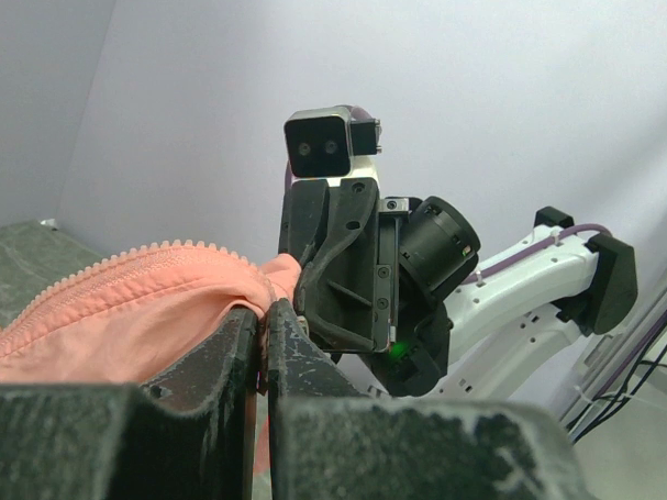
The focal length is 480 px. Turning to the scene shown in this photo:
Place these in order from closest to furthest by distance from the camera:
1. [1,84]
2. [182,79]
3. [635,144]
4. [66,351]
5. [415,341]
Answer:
[66,351] → [415,341] → [1,84] → [635,144] → [182,79]

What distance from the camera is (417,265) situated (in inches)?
14.06

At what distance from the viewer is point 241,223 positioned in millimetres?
851

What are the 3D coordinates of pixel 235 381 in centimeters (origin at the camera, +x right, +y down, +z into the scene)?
(-1.7, 2.3, 8.3)

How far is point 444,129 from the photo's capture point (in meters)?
0.77

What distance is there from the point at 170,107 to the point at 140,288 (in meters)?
0.79

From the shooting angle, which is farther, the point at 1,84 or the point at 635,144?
the point at 635,144

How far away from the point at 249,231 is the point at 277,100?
0.23 meters

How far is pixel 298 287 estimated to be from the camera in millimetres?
200

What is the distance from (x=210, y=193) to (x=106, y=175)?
0.716 feet

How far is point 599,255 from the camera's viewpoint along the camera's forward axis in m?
0.47

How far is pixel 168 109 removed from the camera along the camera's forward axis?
32.56 inches

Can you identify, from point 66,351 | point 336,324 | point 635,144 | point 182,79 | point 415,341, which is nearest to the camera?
point 66,351

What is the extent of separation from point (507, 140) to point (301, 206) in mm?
580

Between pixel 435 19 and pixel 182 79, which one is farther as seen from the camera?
pixel 182 79

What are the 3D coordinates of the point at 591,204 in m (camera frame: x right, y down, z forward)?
(0.394, -0.069, 0.765)

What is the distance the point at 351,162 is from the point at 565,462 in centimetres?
29.0

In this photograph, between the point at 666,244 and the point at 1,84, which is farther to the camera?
the point at 666,244

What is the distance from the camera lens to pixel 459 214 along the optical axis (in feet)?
1.19

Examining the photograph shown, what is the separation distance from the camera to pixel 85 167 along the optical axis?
87.8 centimetres

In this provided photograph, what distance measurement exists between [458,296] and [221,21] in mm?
628

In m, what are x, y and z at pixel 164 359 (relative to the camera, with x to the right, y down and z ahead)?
(-0.045, 0.029, 0.122)

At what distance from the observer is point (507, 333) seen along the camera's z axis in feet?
1.72
